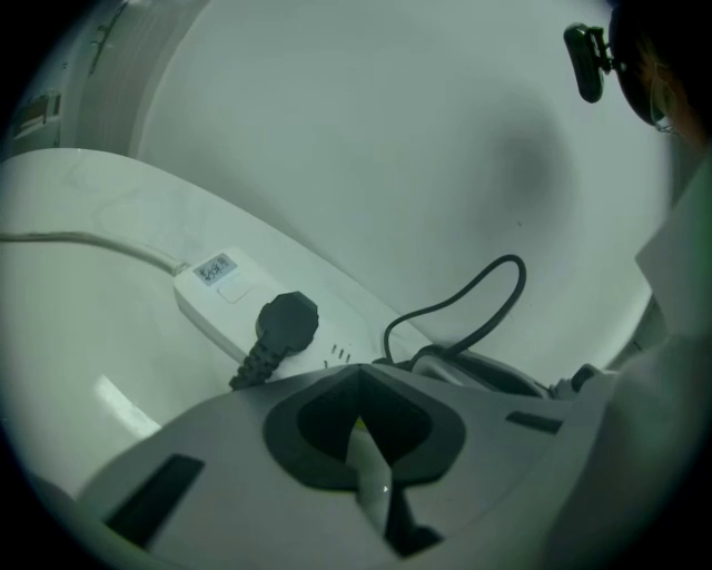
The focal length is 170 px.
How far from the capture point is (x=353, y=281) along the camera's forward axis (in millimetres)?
263

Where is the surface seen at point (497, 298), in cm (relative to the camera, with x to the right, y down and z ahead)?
(24.6, 2.7, 24.1)

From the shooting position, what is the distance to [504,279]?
0.733ft

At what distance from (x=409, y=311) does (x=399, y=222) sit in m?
0.15

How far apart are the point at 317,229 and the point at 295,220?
3.5 centimetres

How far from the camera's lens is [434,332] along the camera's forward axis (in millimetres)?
291

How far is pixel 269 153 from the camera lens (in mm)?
168

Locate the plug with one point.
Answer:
[287,323]

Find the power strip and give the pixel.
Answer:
[217,290]

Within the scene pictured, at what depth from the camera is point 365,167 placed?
0.569 ft

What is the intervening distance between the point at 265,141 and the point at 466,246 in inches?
11.89

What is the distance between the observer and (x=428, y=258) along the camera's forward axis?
227 mm

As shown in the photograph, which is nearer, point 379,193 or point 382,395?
point 382,395

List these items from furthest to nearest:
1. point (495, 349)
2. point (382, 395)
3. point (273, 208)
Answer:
point (495, 349), point (273, 208), point (382, 395)

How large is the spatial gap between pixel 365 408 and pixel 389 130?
10.11 inches

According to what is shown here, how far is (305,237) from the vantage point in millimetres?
235

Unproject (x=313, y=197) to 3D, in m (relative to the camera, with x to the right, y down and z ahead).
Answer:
(-0.056, -0.111, 0.199)

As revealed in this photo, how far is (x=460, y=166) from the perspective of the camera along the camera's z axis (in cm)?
15.6

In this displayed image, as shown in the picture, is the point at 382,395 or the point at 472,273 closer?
the point at 382,395
